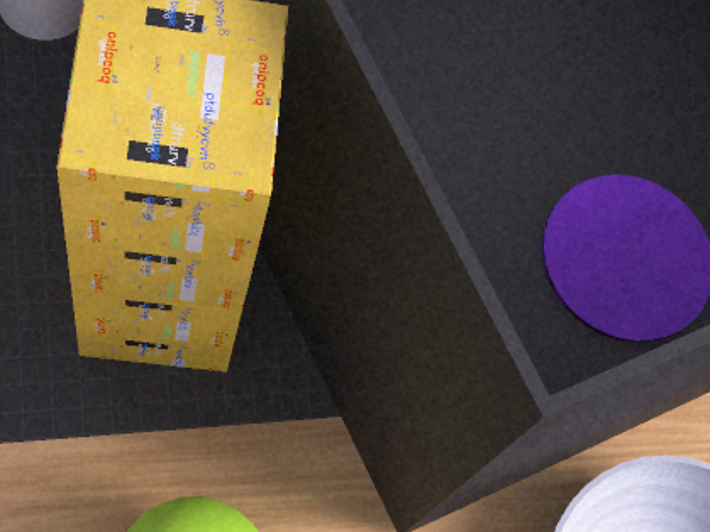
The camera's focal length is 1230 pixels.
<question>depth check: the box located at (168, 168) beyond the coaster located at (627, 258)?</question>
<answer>No</answer>
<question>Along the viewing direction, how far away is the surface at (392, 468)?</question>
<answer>55.3 cm</answer>
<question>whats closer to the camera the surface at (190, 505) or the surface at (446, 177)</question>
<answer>The surface at (190, 505)</answer>
